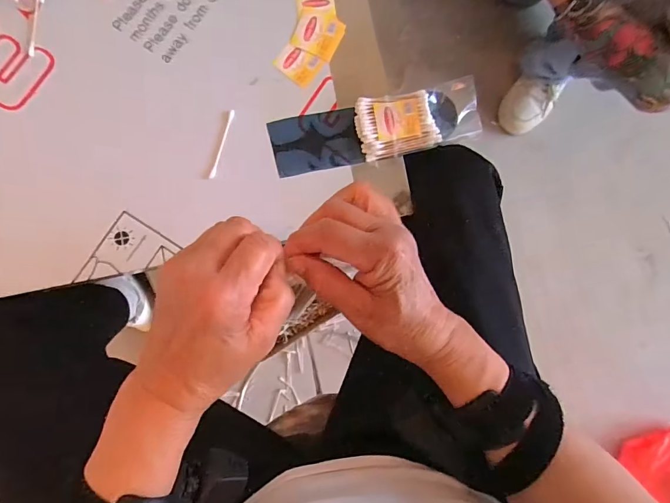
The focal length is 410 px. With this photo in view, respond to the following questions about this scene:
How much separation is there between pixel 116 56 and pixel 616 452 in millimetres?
1168

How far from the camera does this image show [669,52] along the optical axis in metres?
0.511

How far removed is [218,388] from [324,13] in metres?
0.388

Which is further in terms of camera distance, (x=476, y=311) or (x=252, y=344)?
(x=476, y=311)

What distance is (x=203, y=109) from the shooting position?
1.360ft

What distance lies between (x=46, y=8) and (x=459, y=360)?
499 millimetres

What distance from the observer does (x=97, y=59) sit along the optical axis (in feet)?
1.327

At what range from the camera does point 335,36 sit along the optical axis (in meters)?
0.429

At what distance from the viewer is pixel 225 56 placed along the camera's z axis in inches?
16.47

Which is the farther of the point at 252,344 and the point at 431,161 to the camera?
the point at 431,161

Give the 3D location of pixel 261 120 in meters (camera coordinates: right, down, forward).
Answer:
(-0.076, -0.135, 0.417)

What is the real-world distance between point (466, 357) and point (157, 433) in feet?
0.634

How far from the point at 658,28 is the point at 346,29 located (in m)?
0.404

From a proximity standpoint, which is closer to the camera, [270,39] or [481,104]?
[270,39]

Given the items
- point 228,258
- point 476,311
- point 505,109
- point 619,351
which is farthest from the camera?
point 619,351

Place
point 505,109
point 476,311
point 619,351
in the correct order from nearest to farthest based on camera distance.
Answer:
point 476,311
point 505,109
point 619,351

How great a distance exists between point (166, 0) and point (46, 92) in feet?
0.495

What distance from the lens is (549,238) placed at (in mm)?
1126

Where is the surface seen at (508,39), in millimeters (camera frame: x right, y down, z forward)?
(377, -461, 879)

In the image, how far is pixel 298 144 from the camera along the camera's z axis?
1.398 feet

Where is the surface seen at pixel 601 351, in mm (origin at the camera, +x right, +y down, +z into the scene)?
(681, 255, 1036)

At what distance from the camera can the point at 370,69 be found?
1.411 feet

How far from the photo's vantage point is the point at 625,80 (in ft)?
1.869
